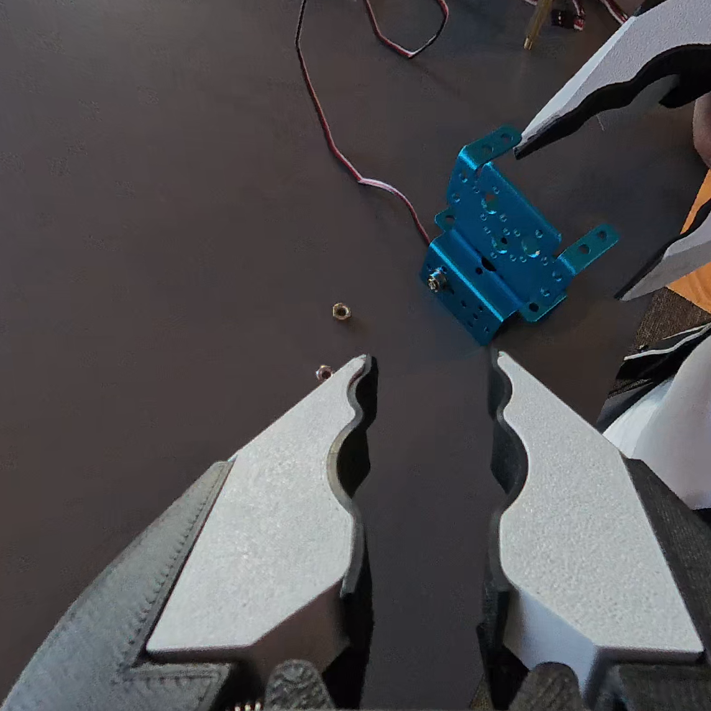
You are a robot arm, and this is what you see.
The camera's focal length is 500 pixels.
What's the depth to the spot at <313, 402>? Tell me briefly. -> The camera is separated from the spot at <313, 402> by 11.3 centimetres.
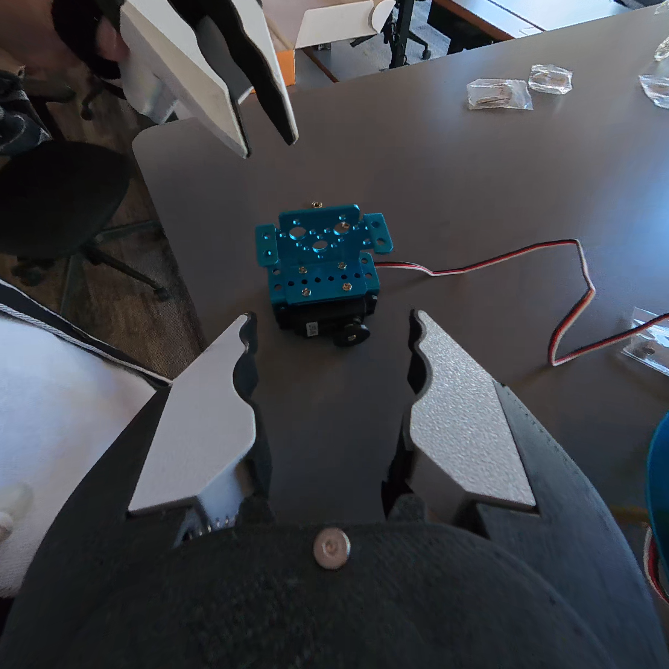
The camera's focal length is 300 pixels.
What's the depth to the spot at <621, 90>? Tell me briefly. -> The camera is separated from the spot at <621, 90> by 31.1 centimetres.
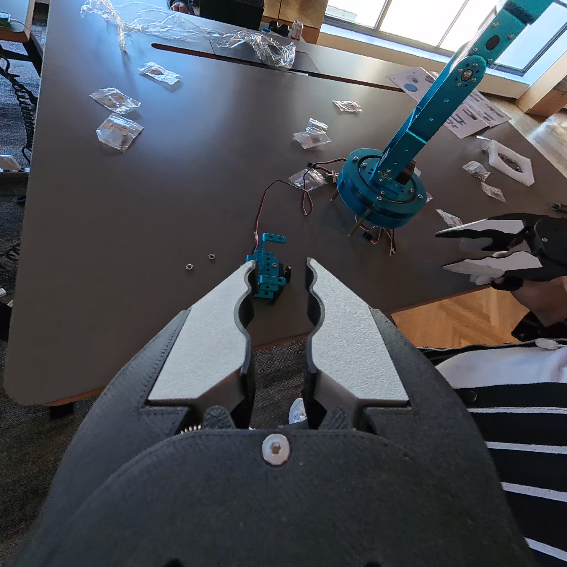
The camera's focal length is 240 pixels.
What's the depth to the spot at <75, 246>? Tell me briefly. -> The camera is separated from the spot at <75, 246> by 24.6 centimetres.
